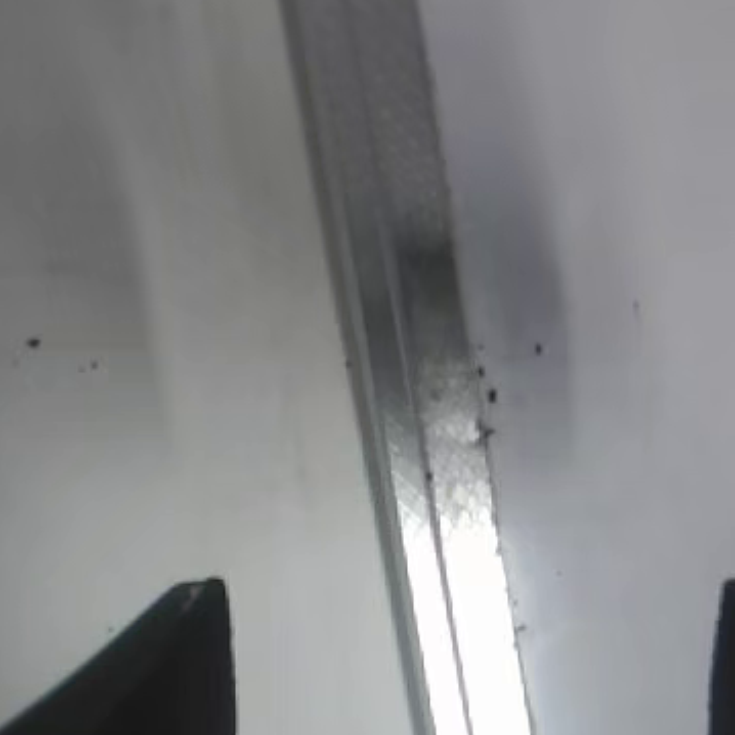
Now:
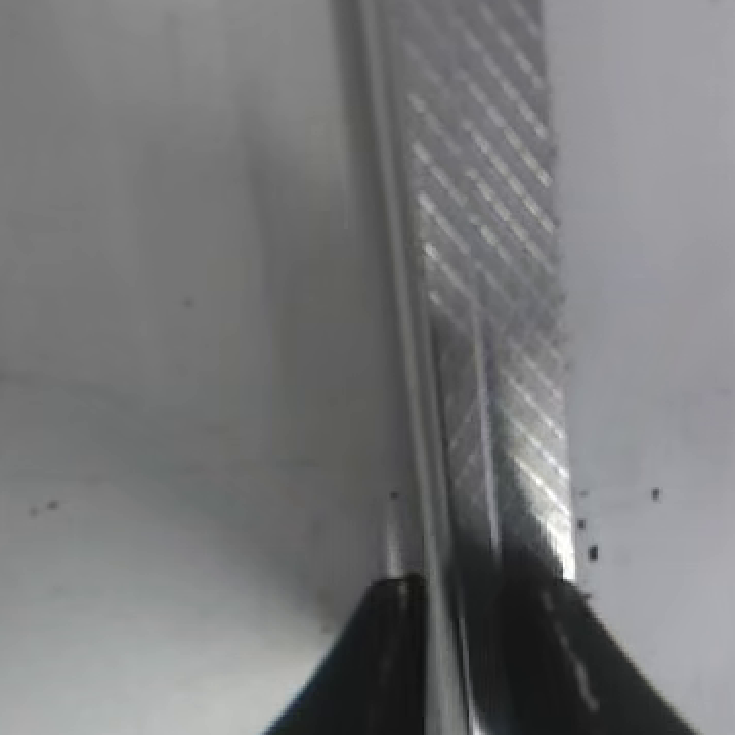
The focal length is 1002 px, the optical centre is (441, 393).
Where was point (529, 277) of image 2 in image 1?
[436, 207]
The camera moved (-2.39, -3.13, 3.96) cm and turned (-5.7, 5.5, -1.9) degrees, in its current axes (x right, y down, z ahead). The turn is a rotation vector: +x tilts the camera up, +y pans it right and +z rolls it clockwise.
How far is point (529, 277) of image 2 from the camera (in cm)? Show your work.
Match in image 1: (436, 207)
Lens distortion: small
Without the rotation = (436, 207) rotated by (5.7, -5.5, 1.9) degrees = (346, 99)
Disparity in x = 346 − 529 = -183 px
Pixels from centre = 346 − 441 = -95 px
Depth = (focal length × move right − pixels from centre × move ahead) / disparity = (1002 × (-2.39) − (-95) × 3.96) / (-183) = (-2394.78 − (-376.2)) / (-183) = -2018.58 / (-183) = 11.0 cm
